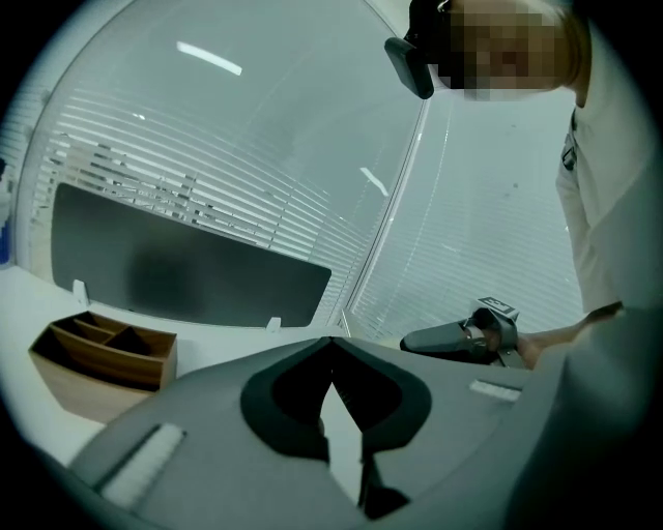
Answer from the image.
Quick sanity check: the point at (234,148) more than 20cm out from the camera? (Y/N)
Y
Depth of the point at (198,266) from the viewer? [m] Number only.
0.281
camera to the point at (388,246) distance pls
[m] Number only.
0.682
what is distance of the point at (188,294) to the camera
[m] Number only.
0.278
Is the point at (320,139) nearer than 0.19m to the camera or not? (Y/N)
N
